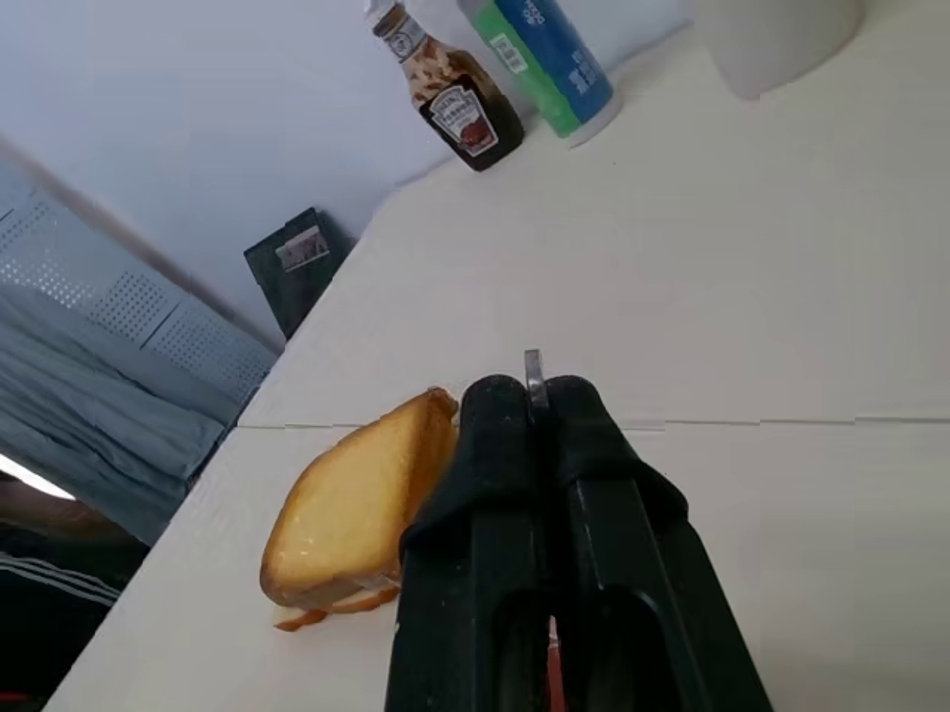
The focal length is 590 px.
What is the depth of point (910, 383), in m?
0.189
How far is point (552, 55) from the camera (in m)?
0.438
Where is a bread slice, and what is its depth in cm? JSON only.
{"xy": [348, 511], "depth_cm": 31.3}
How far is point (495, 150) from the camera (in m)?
0.585
